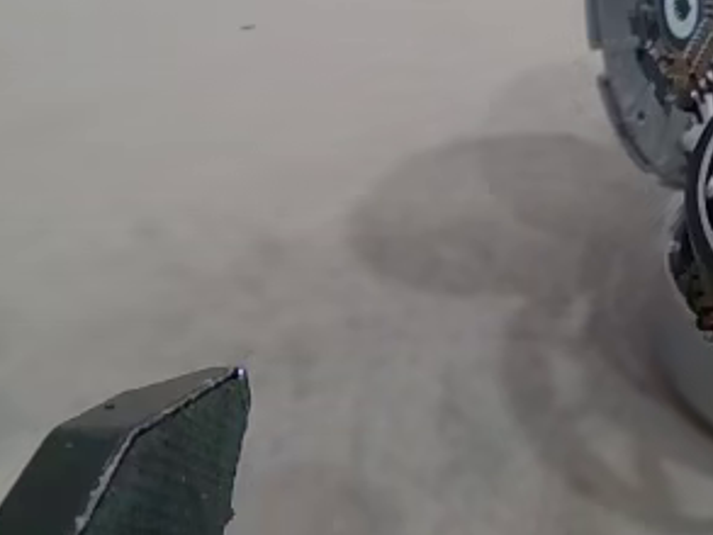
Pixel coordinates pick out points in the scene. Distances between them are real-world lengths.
Straight-line distance, point (356, 217) to point (351, 134): 4.8 centimeters.
The real-world distance between point (305, 465) and point (315, 497) is approximately 1.0 centimeters.
From the viewpoint of this photo, point (448, 239) is 26.9 centimeters away.
